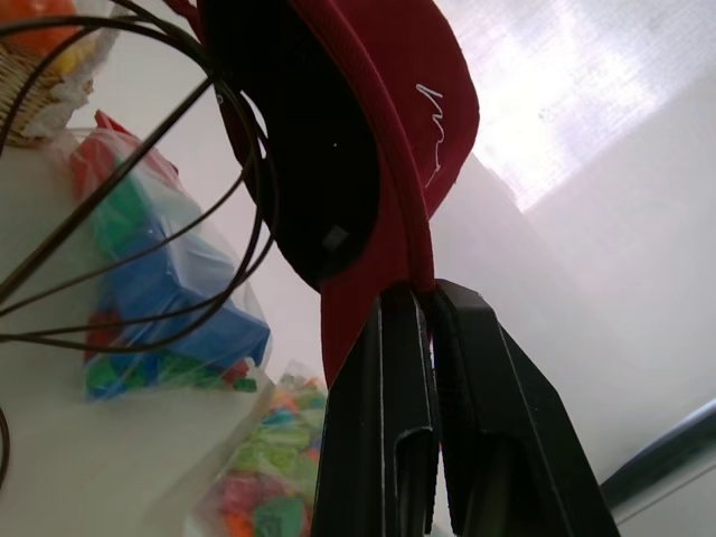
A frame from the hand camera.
Question: Distance of the dark red cap located at (392, 122) from the lens in inches?
Answer: 3.4 in

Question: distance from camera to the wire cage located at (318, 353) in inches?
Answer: not visible

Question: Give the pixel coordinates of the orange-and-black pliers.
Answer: can't see any orange-and-black pliers

